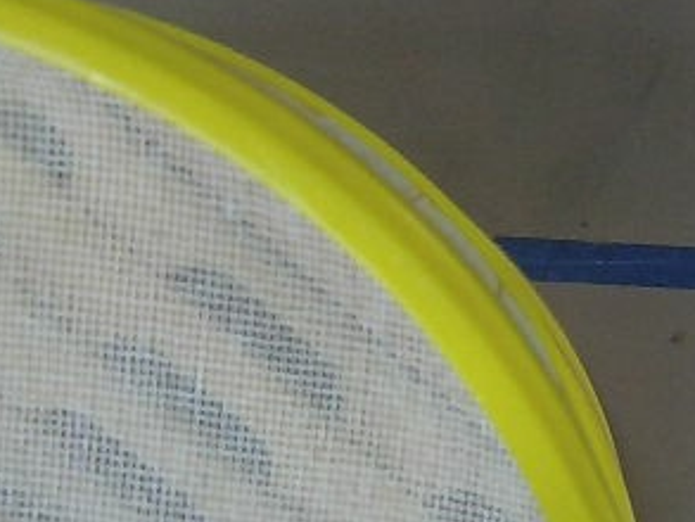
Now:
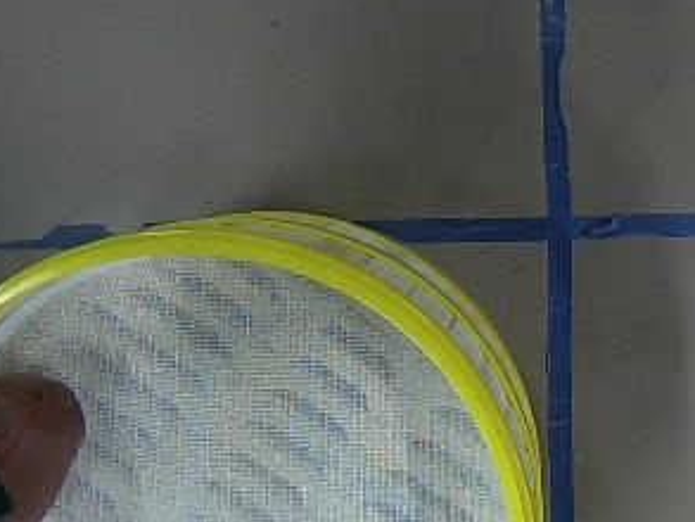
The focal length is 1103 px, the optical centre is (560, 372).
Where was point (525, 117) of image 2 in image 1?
out of view
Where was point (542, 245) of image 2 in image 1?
out of view
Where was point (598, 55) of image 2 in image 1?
out of view
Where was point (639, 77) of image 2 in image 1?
out of view
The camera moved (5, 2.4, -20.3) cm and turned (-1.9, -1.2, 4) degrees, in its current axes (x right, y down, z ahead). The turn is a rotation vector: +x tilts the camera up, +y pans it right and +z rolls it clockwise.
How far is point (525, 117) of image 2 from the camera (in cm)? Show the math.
Match in image 1: out of view, so can't triangulate
Depth ~ 45.4 cm
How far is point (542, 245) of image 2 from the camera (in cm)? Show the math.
Match in image 1: out of view, so can't triangulate
Depth ~ 46.4 cm
